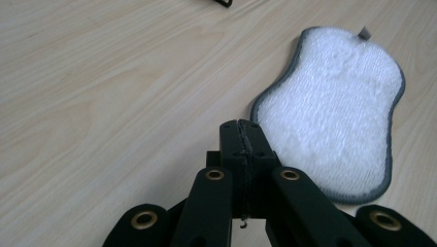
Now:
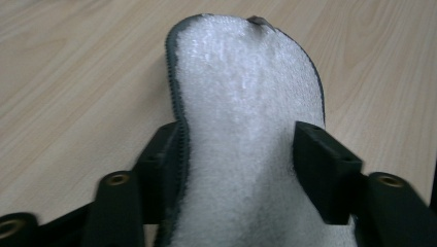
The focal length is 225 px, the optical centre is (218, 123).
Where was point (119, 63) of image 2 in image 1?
[259, 51]
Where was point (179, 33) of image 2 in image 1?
[306, 35]
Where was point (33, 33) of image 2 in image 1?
[203, 27]
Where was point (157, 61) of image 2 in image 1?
[284, 53]
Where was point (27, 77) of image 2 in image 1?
[204, 51]
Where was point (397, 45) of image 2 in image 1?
out of view
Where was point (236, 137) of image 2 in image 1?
[351, 100]
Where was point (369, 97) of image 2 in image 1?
out of view
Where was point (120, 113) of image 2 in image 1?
[265, 80]
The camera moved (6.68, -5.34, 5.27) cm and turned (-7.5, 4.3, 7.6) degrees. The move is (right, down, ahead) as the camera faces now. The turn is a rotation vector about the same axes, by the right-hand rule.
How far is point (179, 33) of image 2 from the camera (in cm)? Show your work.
In image 1: (306, 35)
Lens distortion: small
Corrected for the turn = (306, 35) rotated by (7.5, -4.3, -7.6) degrees = (277, -9)
Parallax in x = 277 - 179 = 98 px
Pixels from centre = 277 - 218 = 59 px
Depth = (focal length · move right - pixels from centre · move ahead) / parallax = (225 · 6.68 - 59 · 5.27) / 98 = (1503 - 310.93) / 98 = 1192.07 / 98 = 12.2 cm
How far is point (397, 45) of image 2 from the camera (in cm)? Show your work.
In image 1: out of view, so can't triangulate
Depth ≈ 17.5 cm
